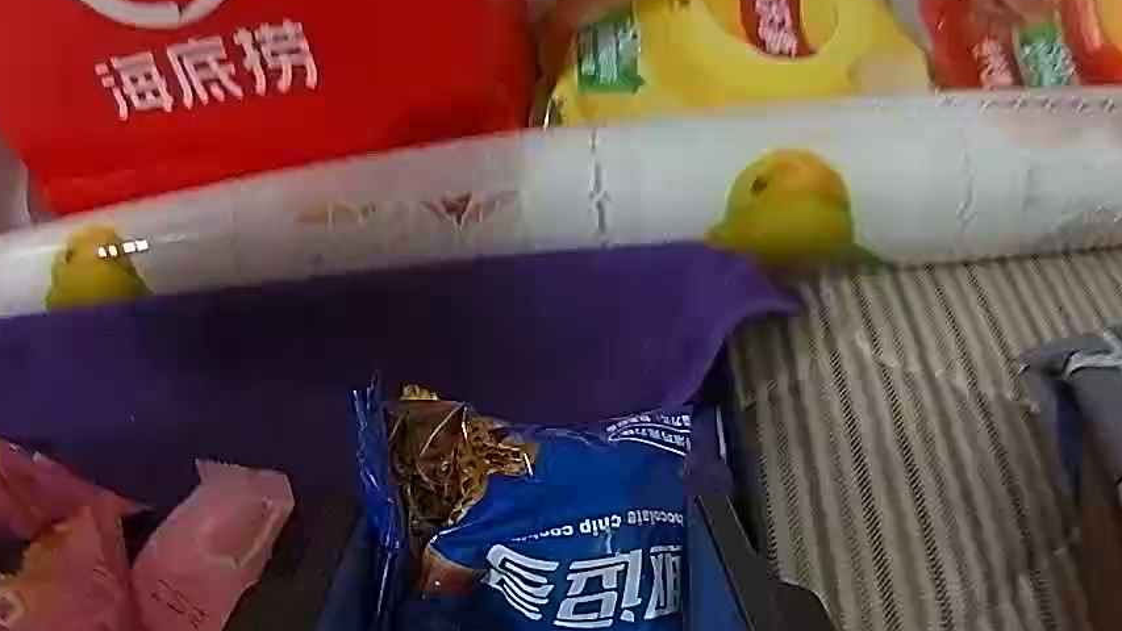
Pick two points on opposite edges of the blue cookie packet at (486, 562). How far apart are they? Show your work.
Actual span ≈ 4.3 cm
Endpoints: (377, 560), (682, 568)
Span in pixels = √((682 − 377)² + (568 − 560)²) = 305 px
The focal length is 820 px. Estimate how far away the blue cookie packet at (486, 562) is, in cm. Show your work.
Distance from the camera = focal length × actual span ÷ span in pixels = 820 × 4.3 ÷ 305 = 11.6 cm
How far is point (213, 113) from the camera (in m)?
0.291
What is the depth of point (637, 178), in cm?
25.0
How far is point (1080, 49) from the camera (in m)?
0.290
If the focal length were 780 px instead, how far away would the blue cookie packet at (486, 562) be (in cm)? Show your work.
Distance from the camera = focal length × actual span ÷ span in pixels = 780 × 4.3 ÷ 305 = 11.0 cm
